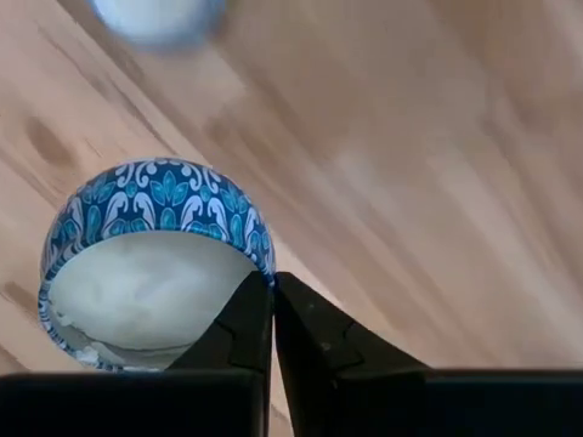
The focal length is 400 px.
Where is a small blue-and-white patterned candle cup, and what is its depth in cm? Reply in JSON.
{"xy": [157, 240], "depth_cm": 10.6}
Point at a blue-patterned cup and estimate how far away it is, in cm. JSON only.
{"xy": [163, 193], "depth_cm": 9.5}
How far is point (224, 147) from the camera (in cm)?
22.7
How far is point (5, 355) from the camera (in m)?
0.307
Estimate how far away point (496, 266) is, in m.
0.231
